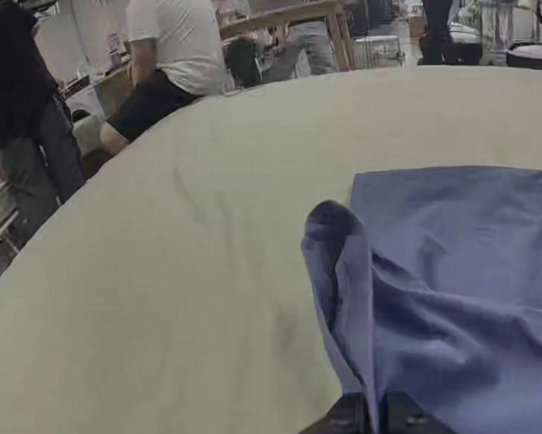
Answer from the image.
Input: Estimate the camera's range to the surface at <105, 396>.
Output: 0.214 meters.
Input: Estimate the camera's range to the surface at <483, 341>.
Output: 0.133 meters.
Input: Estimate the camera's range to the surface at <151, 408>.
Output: 0.192 meters.
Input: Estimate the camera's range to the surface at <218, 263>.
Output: 0.296 meters.
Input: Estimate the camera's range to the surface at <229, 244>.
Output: 0.315 meters.
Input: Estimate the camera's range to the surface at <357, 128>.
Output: 0.476 meters.
